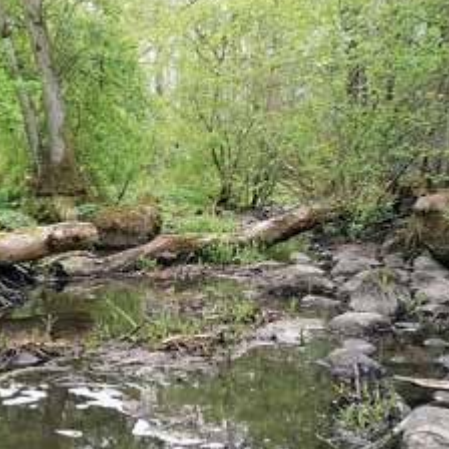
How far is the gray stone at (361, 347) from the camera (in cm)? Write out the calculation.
Endpoints: (343, 341), (376, 350)
Actual span ≈ 27.6 cm
Apparent span = √((376 - 343)² + (350 - 341)²) = 34 px
Focal length ≈ 750 px
Distance = focal length × actual span / apparent span = 750 × 27.6 / 34 = 608.8 cm
